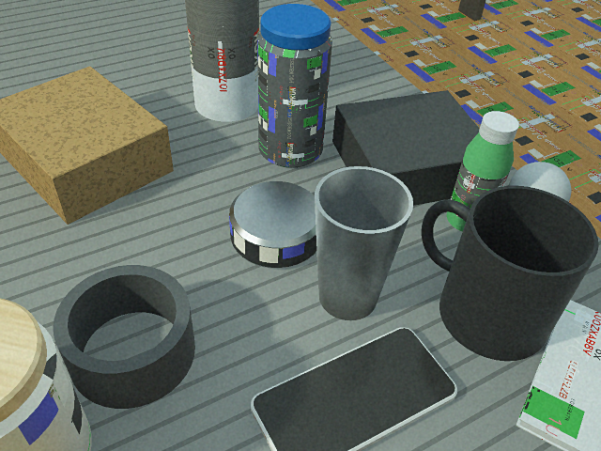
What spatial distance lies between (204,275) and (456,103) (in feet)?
1.077

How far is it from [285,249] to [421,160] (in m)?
0.163

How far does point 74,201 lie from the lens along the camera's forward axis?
54.9 centimetres

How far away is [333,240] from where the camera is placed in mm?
425

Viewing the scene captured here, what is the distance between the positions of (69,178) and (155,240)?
9.2 centimetres

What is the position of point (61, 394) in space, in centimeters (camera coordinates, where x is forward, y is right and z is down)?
(34.6, -13.8, 9.7)

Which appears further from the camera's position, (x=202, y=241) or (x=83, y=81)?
(x=83, y=81)

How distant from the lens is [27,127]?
1.860ft

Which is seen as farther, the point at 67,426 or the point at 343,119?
the point at 343,119

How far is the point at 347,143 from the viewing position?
61.7 cm

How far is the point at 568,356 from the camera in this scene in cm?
46.9

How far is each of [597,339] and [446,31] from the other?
2.252 m

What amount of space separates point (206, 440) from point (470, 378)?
0.204m

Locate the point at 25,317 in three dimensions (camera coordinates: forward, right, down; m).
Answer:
(0.337, -0.154, 0.051)

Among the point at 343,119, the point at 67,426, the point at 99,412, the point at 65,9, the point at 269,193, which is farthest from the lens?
the point at 65,9

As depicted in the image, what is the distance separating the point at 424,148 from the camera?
584 millimetres

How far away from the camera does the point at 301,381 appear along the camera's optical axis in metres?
0.446

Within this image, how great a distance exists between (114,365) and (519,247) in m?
0.334

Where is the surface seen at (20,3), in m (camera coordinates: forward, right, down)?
(0.865, -0.404, -0.320)

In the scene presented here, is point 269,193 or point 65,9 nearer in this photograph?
point 269,193

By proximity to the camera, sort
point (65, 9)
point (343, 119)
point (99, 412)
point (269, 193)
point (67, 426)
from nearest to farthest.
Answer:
point (67, 426) < point (99, 412) < point (269, 193) < point (343, 119) < point (65, 9)

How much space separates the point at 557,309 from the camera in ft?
1.430

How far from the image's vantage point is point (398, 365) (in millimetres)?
458
